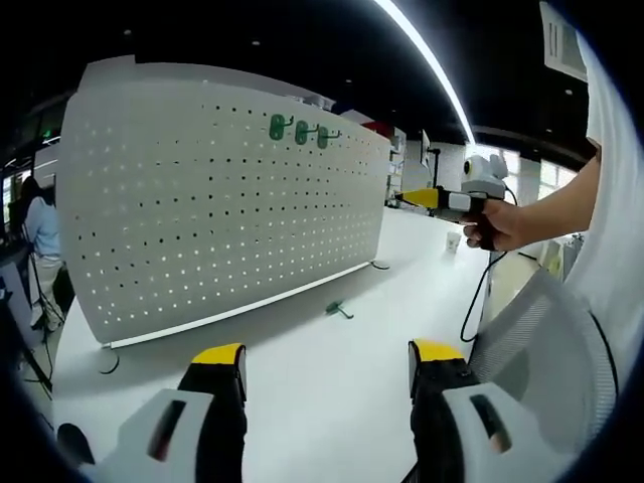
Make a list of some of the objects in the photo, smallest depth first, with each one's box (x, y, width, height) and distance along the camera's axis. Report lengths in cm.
green hook: [270, 114, 25, 27], 29.5 cm
green hook: [295, 121, 25, 24], 33.2 cm
green hook: [318, 127, 23, 22], 36.9 cm
green hook: [325, 301, 29, 18], 39.3 cm
white cup: [446, 231, 15, 23], 81.5 cm

